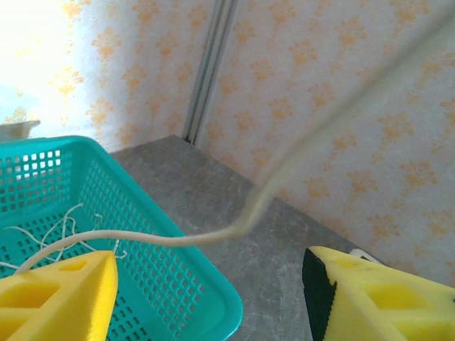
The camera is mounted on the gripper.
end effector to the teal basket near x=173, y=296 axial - 17.0 cm
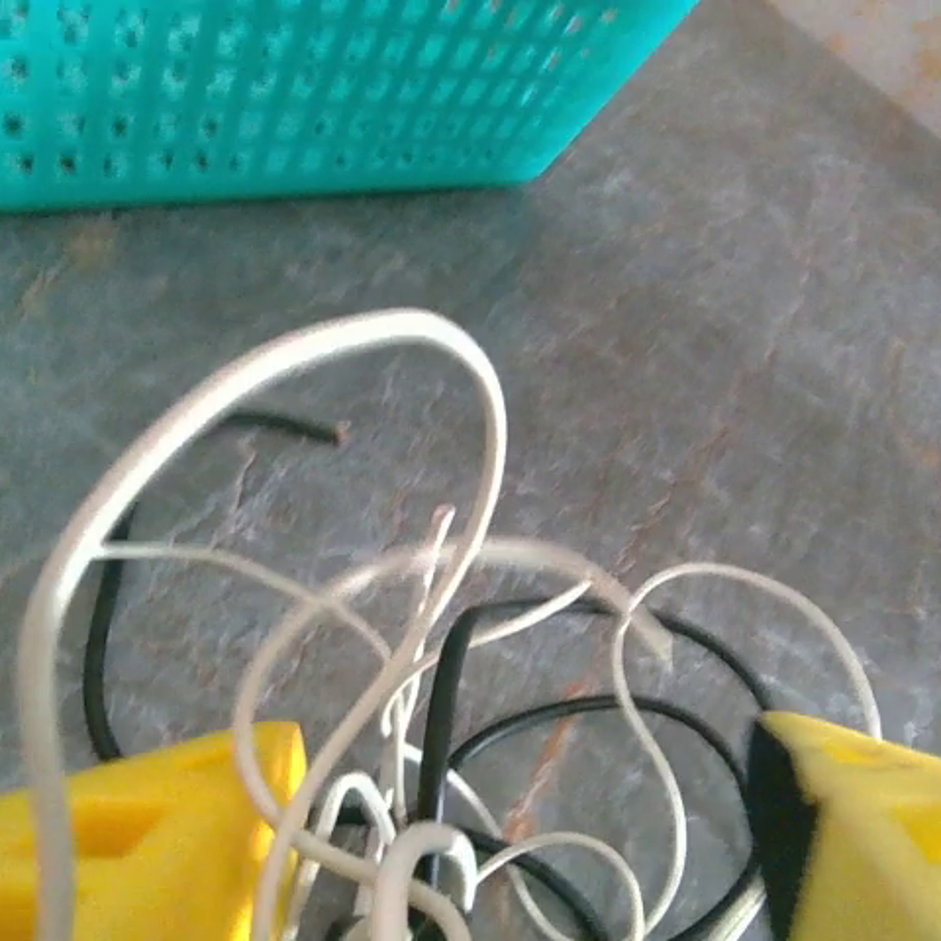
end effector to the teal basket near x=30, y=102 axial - 10.8 cm
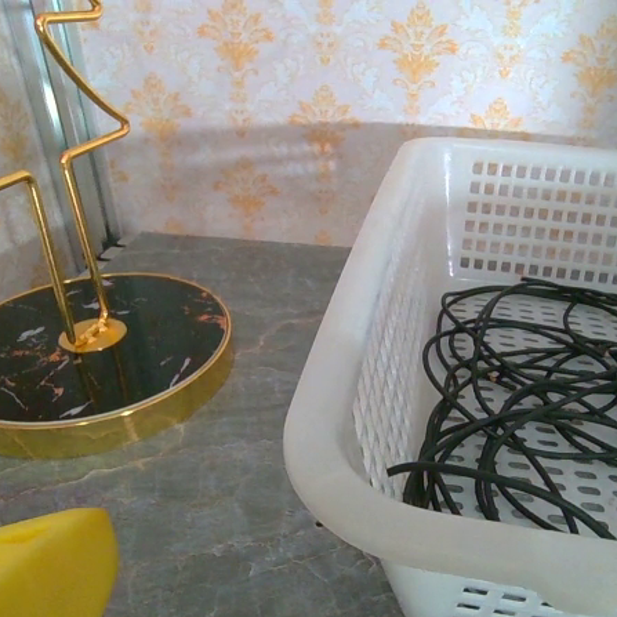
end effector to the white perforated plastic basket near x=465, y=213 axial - 33.1 cm
